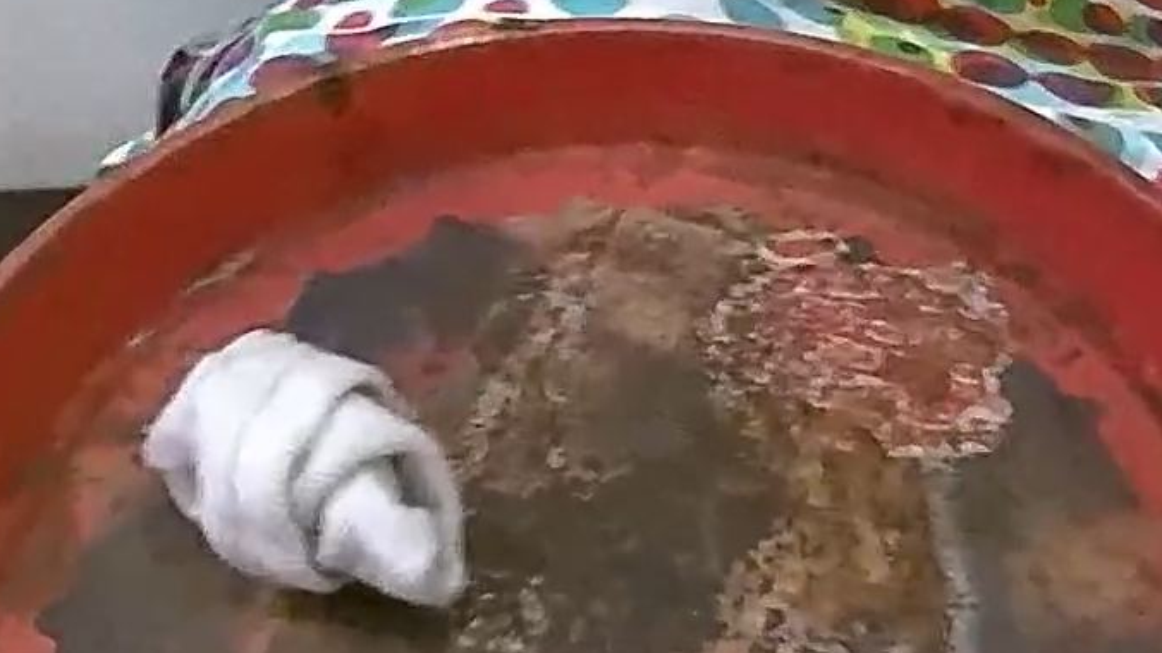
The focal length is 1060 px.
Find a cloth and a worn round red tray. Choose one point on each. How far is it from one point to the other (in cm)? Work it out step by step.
Cloth: at (286, 447), depth ≈ 18.3 cm
Worn round red tray: at (850, 409), depth ≈ 23.4 cm
Gap across the image ≈ 11.6 cm
Depth gap = 23.4 - 18.3 = 5.1 cm
Total distance = √(gap across the image² + depth gap²) = √(11.6² + 5.1²) = 12.7 cm
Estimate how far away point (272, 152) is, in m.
0.27
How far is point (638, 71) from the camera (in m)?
0.28
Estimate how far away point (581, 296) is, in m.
0.26
